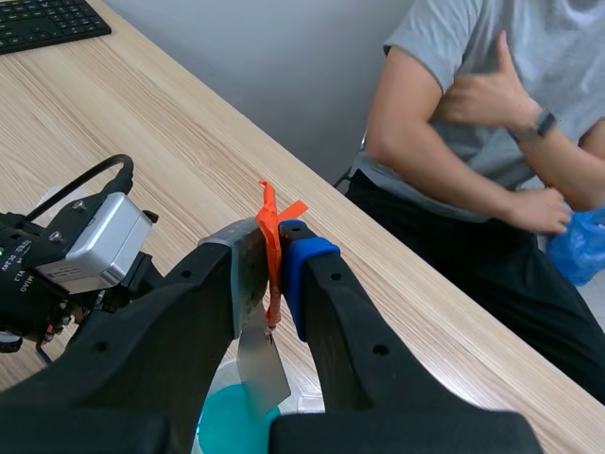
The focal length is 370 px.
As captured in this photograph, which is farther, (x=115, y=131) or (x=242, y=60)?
(x=242, y=60)

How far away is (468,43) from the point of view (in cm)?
58.7

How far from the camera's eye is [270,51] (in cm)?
87.1

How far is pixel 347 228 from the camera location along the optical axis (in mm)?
542

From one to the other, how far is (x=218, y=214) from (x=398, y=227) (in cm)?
44.2

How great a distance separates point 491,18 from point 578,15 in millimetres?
115

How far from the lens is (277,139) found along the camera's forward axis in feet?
3.566

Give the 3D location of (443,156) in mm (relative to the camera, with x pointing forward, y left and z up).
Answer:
(589, -216, 109)

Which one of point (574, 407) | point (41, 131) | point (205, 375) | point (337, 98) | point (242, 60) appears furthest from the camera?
point (337, 98)

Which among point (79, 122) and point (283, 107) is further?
point (283, 107)

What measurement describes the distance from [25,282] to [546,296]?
0.815 m

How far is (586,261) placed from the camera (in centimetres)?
163.0

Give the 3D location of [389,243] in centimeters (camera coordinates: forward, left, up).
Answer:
(54.5, -12.0, -2.7)

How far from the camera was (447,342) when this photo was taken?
18.64 inches

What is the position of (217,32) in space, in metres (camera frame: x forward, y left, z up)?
(0.825, 0.203, 0.433)

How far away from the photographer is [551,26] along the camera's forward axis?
54.5 centimetres

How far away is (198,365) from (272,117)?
39.17 inches

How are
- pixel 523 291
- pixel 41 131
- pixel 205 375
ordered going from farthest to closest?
pixel 523 291, pixel 41 131, pixel 205 375

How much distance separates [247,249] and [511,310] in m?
0.769

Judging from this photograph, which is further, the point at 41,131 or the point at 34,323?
the point at 41,131

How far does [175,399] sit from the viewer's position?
0.255ft

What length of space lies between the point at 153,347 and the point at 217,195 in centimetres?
46.4

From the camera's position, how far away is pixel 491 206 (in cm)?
59.5
